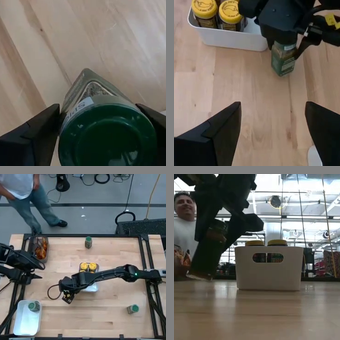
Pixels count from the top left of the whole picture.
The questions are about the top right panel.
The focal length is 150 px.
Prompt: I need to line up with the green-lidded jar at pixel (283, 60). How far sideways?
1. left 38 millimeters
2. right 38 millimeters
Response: 2

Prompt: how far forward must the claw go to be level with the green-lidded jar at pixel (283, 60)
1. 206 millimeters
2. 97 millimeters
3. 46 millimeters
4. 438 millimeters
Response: 1

